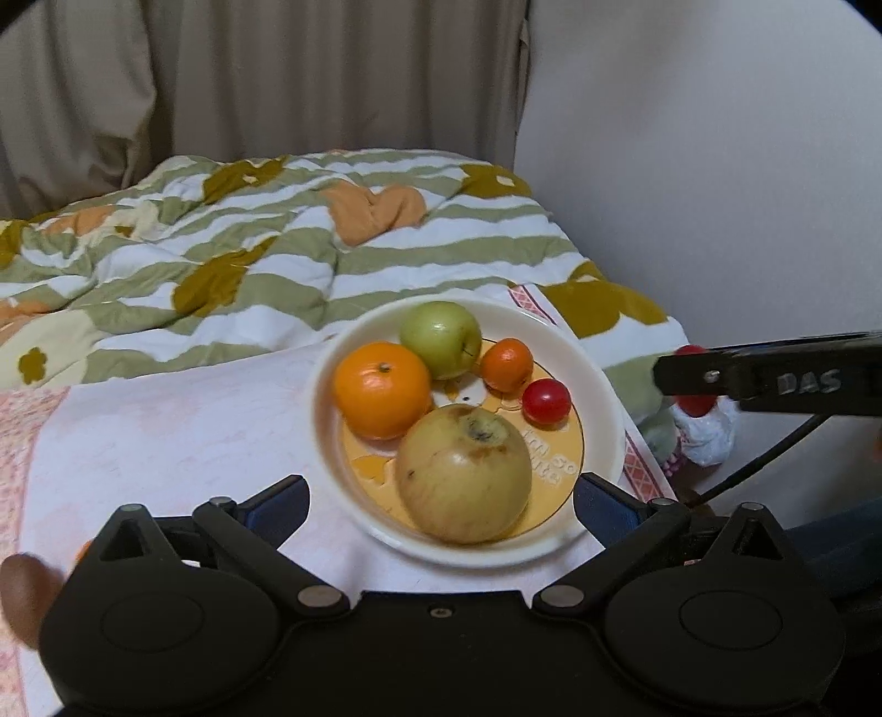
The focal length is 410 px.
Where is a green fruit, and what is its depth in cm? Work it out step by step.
Location: (442, 332)
Opposite edges: (416, 306), (471, 367)
Apparent span = √((471 - 416)² + (367 - 306)²) = 82 px
Physical span ≈ 5.5 cm
Depth = focal length × physical span / apparent span = 410 × 5.5 / 82 = 27.5 cm
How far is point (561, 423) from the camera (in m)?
0.279
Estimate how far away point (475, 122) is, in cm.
119.4
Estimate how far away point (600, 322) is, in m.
0.506
